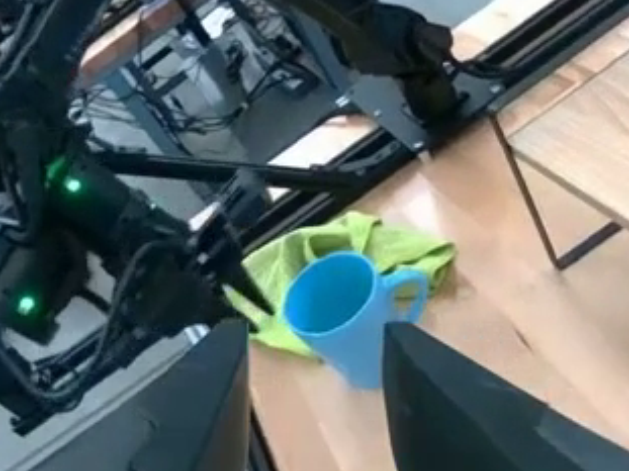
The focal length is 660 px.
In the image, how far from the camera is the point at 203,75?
3.026m

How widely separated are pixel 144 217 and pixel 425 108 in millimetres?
408

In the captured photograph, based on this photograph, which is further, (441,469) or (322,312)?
(322,312)

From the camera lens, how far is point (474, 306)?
60.0cm

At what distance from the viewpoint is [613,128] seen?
45.5cm

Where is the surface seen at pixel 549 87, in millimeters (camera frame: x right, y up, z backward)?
(259, 164, -749)

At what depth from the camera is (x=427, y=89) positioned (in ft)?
2.463

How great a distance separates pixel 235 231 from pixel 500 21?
0.561 m

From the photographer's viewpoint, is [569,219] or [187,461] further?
[569,219]

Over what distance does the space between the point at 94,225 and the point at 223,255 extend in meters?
0.101

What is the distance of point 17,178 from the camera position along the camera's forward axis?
1.356ft

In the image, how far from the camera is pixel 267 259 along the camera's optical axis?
73.7 centimetres

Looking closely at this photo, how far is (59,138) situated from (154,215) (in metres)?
0.087

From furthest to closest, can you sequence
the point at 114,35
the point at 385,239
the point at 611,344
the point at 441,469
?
the point at 114,35 > the point at 385,239 > the point at 611,344 > the point at 441,469

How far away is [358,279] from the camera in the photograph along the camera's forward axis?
58.0 centimetres

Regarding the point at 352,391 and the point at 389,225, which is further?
the point at 389,225

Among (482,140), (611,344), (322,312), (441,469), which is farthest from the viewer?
(482,140)

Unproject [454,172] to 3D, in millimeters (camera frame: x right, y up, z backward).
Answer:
(152, 69, -739)

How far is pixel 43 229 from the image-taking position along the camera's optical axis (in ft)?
1.442

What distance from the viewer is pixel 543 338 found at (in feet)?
1.787

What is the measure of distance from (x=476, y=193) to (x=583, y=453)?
2.132 feet

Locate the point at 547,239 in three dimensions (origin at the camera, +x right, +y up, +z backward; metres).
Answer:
(0.194, -0.003, -0.568)

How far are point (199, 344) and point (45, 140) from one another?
375 mm
